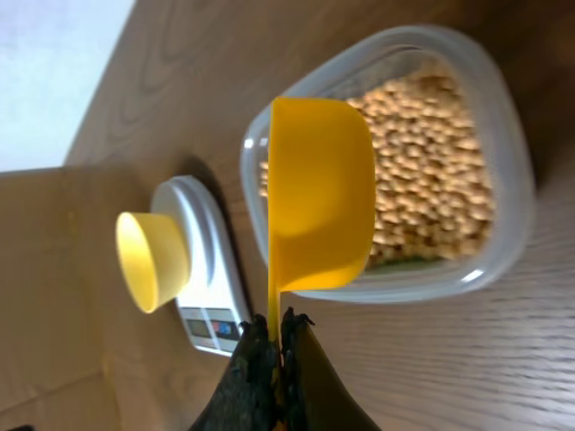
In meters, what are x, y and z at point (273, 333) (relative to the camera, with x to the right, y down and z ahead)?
(-0.003, 0.026, 0.085)

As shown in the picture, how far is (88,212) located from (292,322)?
0.987 m

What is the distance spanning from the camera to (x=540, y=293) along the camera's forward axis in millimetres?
206

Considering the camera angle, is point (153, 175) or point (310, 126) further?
point (153, 175)

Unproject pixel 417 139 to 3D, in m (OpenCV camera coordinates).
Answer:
(0.062, -0.036, 0.189)

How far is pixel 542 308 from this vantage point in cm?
20.7

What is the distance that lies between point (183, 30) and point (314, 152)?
399 mm

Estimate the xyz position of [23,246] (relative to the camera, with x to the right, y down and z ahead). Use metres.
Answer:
(-0.722, 0.084, 1.015)

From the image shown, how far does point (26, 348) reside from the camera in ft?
3.208

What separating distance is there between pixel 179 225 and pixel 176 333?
258 mm

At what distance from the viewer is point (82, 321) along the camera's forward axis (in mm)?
1069

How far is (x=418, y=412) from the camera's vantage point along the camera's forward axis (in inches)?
10.95

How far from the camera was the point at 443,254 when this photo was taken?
0.613 feet

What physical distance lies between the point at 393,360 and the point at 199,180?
29.3cm

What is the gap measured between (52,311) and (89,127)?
1.831 ft

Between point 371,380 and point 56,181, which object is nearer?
point 371,380

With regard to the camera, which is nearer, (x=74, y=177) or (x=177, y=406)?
(x=177, y=406)

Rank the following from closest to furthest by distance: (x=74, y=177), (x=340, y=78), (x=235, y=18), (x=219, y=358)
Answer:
(x=340, y=78) < (x=235, y=18) < (x=219, y=358) < (x=74, y=177)

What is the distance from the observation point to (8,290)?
976 mm

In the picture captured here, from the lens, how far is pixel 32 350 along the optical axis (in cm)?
98.6

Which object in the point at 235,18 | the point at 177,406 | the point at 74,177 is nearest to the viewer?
the point at 235,18

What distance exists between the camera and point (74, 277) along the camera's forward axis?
3.536ft

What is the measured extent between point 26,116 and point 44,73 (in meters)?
0.176
